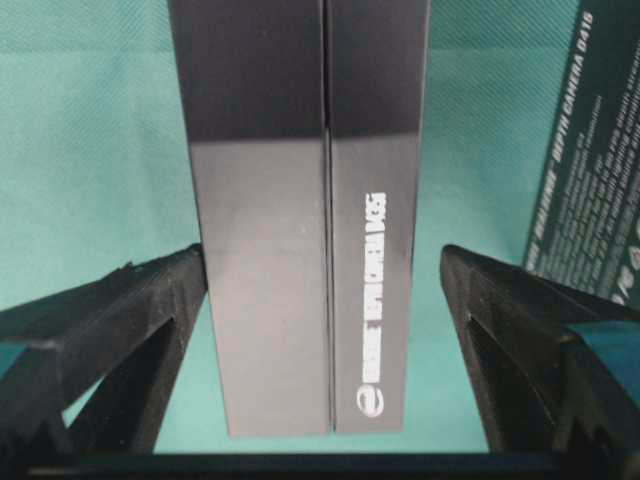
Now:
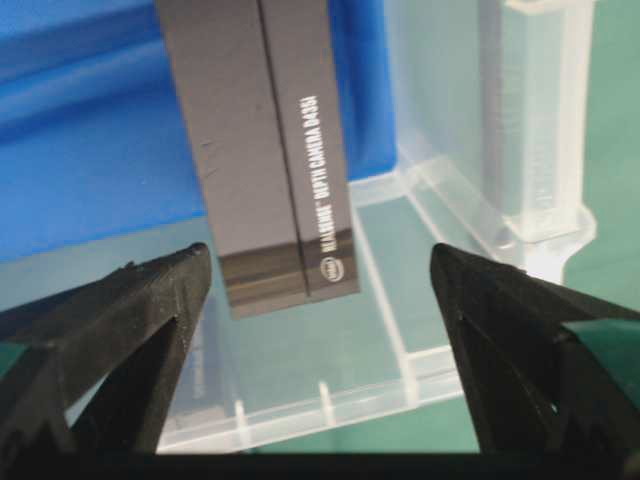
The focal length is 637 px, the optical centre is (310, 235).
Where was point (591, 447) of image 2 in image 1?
on the gripper
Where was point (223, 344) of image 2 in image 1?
out of view
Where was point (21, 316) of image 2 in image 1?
on the gripper
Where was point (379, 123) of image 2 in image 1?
out of view
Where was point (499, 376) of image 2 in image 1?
on the gripper
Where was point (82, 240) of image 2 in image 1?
out of view
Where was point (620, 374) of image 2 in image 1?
on the gripper
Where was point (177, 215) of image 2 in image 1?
out of view
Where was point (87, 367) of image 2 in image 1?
on the gripper
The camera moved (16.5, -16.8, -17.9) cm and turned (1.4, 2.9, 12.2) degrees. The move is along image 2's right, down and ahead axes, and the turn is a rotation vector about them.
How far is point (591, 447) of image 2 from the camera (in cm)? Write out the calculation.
In image 1: it moves with the camera, so can't triangulate
Estimated depth ≈ 8.7 cm
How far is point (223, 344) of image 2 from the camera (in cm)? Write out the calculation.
In image 1: out of view, so can't triangulate
Estimated depth ≈ 25.1 cm
